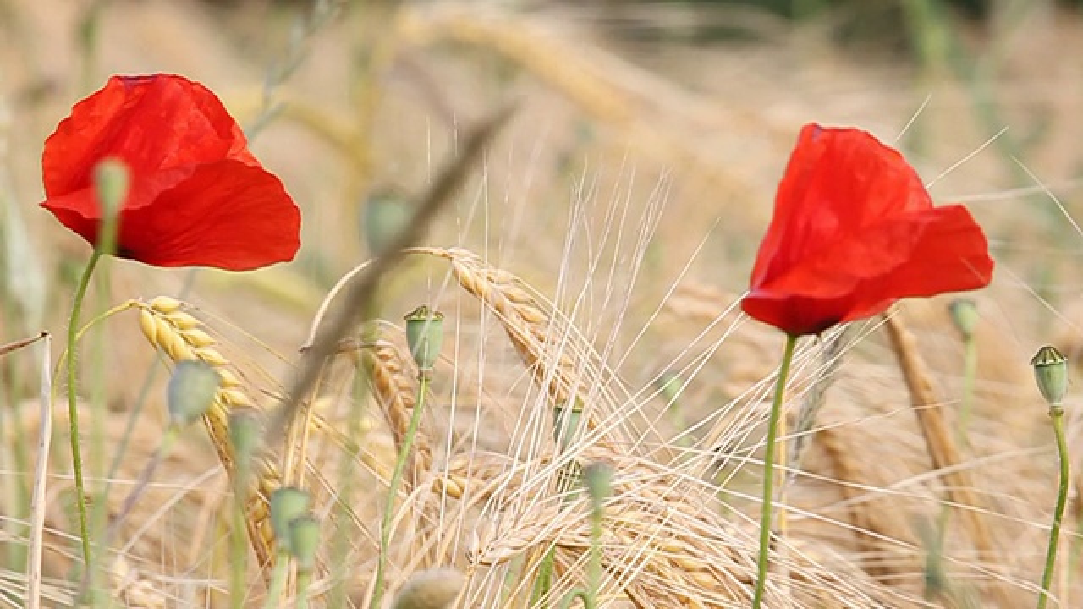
Operator: How far apart are the green flower stem near 75,405 and the wheat ear near 229,398 in real space, point to point? (in mm) Digits only.
Robot: 60
Operator: Need depth of the wheat ear near 229,398 from the camera. (in mm) Digits only.
Robot: 689
Operator: Depth reading at the green flower stem near 75,405? (in mm) Digits only.
Robot: 637
